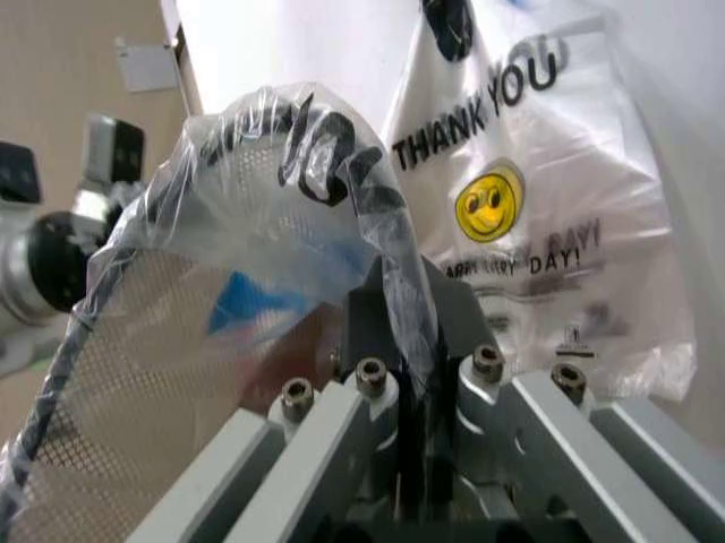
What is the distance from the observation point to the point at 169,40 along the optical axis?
231.6 centimetres

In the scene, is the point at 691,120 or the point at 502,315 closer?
the point at 691,120

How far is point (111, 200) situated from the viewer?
330mm

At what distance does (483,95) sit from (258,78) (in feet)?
1.747

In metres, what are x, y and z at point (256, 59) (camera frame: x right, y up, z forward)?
(-0.218, 0.339, 0.772)

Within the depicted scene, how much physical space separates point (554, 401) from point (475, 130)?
40.8 centimetres

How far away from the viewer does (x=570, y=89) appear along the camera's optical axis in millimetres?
330

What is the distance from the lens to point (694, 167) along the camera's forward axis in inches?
12.13

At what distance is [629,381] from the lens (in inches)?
12.93

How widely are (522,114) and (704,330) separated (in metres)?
0.217

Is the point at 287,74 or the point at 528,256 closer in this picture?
the point at 528,256

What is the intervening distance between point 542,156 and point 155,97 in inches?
96.05

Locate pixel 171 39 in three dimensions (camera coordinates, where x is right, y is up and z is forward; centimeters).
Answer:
(-120.0, 112.3, 232.3)

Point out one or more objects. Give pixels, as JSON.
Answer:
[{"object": "mesh bin wall", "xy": [148, 372]}]

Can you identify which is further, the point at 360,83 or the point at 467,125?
the point at 360,83

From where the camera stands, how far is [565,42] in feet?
1.114

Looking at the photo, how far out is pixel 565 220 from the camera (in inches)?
13.60

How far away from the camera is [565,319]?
0.372m
